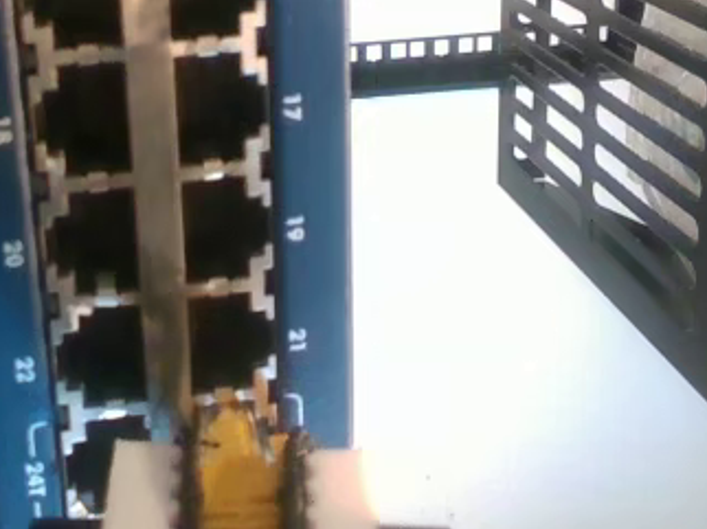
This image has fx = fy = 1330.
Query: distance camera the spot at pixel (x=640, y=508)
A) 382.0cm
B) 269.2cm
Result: A)
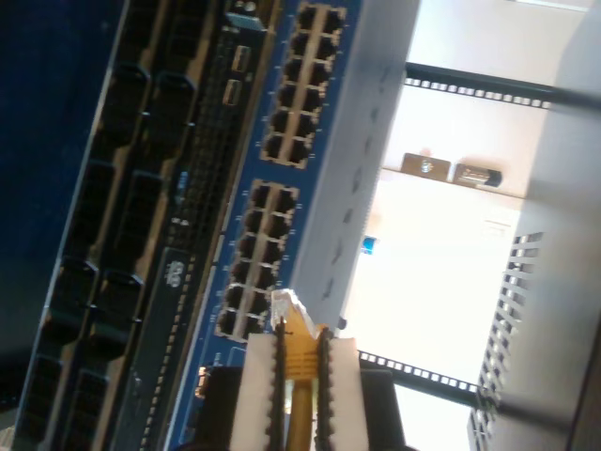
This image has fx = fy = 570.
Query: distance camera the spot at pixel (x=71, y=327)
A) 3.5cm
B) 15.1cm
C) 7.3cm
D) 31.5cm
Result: D)
